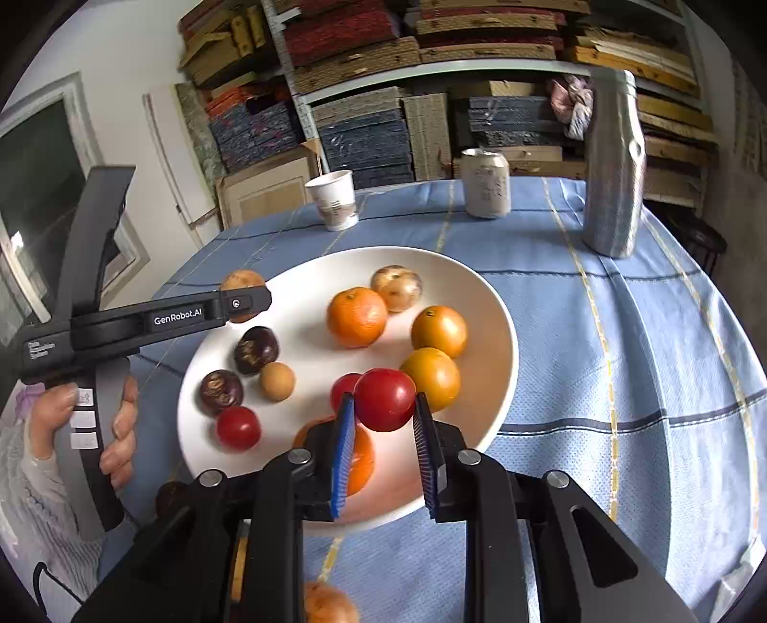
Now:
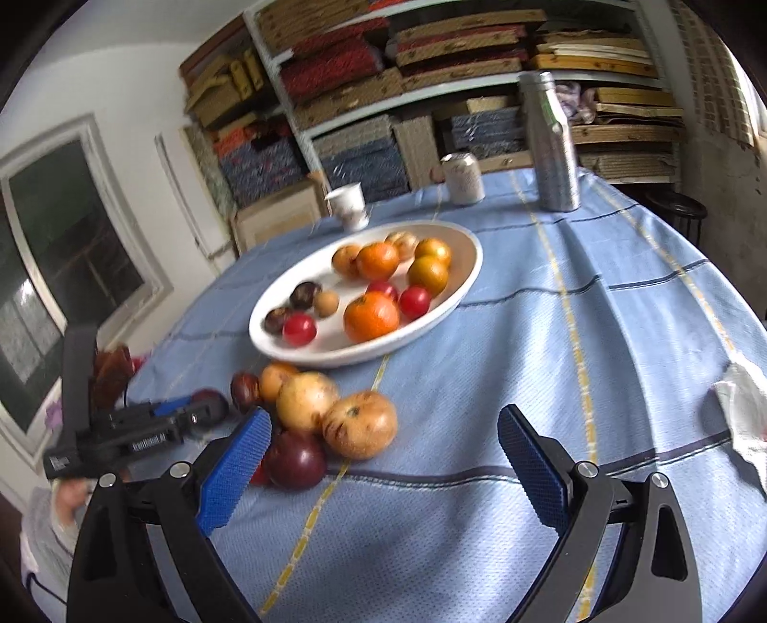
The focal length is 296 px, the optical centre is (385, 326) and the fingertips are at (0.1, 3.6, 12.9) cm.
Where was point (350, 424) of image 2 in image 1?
out of view
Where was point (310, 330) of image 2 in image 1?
[251, 433]
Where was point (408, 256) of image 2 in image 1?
[403, 308]
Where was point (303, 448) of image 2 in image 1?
out of view
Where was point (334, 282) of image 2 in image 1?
[299, 327]
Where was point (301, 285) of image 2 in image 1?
[250, 336]
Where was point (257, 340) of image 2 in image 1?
[184, 423]
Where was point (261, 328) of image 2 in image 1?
[193, 401]
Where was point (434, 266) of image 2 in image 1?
[442, 369]
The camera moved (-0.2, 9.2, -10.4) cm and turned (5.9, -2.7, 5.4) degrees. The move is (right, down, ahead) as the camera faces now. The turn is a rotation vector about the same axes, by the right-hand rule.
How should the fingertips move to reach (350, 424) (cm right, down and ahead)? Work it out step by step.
Same point in image 1: out of view, so can't triangulate
Depth by eye ~ 16.2 cm
Right of the camera ~ -2.0 cm
Down from the camera ~ 5.6 cm
From the fingertips = (right, down, depth) - fingertips = (-2.0, 5.6, 16.2) - (0.1, 3.6, 12.9) = (-2.1, 2.0, 3.3) cm
Would the fingertips close on that exact spot? no
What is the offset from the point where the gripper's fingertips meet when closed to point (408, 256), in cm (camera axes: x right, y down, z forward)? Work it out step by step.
Same point in image 1: (403, 308)
Lens distortion: small
Without the rotation = (403, 308) rotated by (-5.9, 2.7, -5.4) degrees = (417, 336)
Parallax in y = 336 - 256 = 80 px
Pixels from centre = 336 - 326 = 10 px
Depth = (focal length * move down - pixels from centre * move ahead) / parallax = (296 * 9.2 - 10 * (-10.4)) / 80 = (2723.2 - (-104)) / 80 = 2827.2 / 80 = 35.3 cm
Right of the camera ~ 2.8 cm
Down from the camera ~ -8.5 cm
From the fingertips = (right, down, depth) - fingertips = (2.8, -8.5, 35.3) - (0.1, 3.6, 12.9) = (2.7, -12.1, 22.4) cm
Would the fingertips close on that exact spot? no
